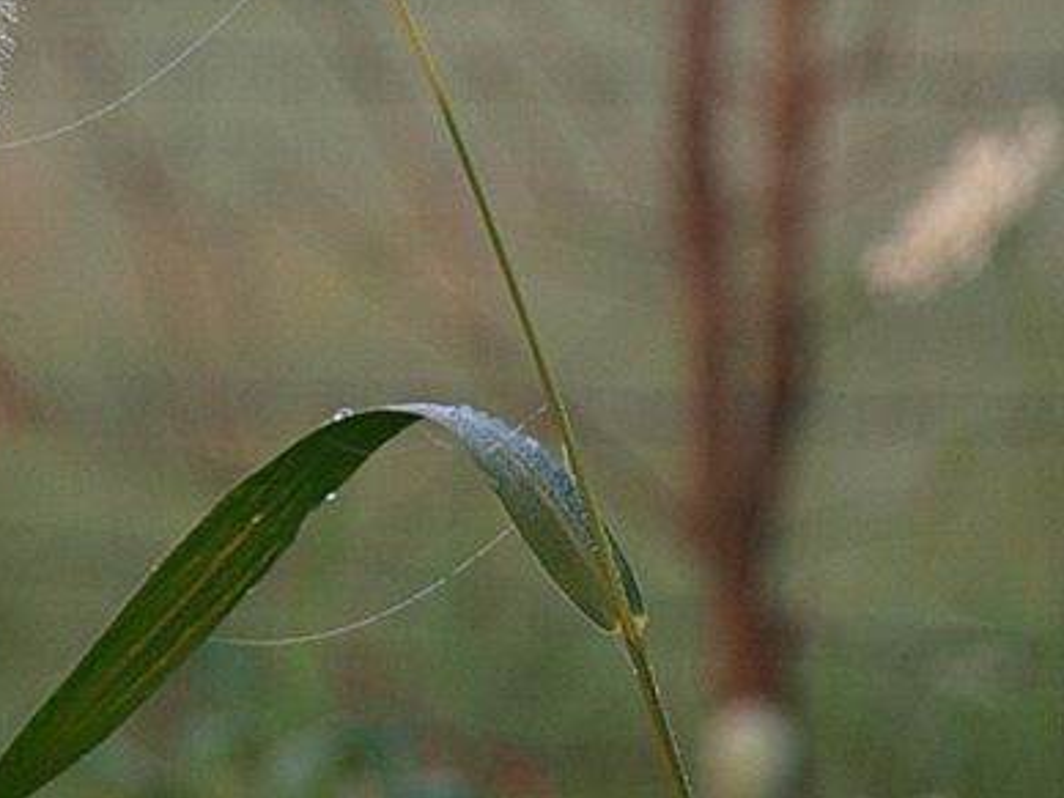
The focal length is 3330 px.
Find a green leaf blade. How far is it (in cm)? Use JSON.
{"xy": [541, 508], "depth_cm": 36.8}
